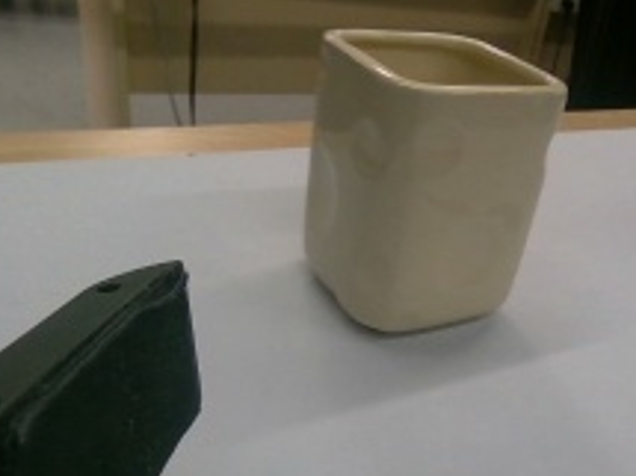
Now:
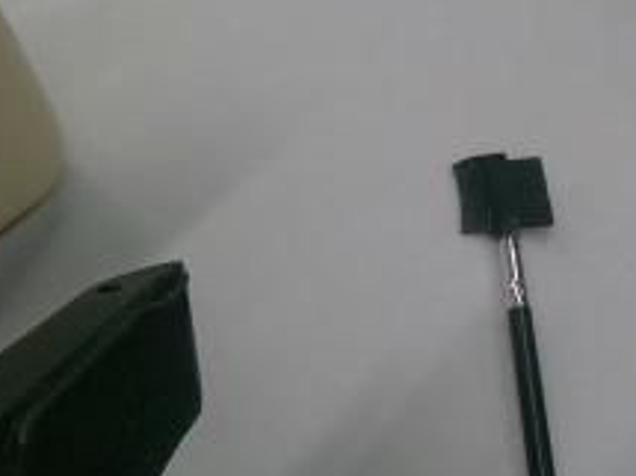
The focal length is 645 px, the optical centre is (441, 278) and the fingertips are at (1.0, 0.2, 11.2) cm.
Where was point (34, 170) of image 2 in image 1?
[494, 296]
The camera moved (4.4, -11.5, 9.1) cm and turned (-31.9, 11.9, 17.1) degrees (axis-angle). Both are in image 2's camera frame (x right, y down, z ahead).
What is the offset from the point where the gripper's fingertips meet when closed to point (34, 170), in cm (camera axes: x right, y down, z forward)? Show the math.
Match in image 1: (494, 296)
Lens distortion: small
Without the rotation = (494, 296) rotated by (31.9, -11.9, -17.1) degrees = (298, -93)
Parallax in x = 298 − 34 = 264 px
Pixels from centre = 298 − 441 = -143 px
Depth = (focal length × move right − pixels from centre × move ahead) ÷ parallax = (645 × 4.4 − (-143) × 9.1) ÷ 264 = (2838 − (-1301.3)) ÷ 264 = 4139.3 ÷ 264 = 15.7 cm
Right of the camera = (x − centre x) × depth ÷ focal length = (34 − 441) × 15.7 ÷ 645 = -9.9 cm
Down from the camera = (y − centre y) × depth ÷ focal length = (170 − 278) × 15.7 ÷ 645 = -2.6 cm
Offset = (right, down, depth) − fingertips = (-9.9, -2.6, 15.7) − (1.0, 0.2, 11.2) = (-10.9, -2.8, 4.5) cm
Between the fingers? no
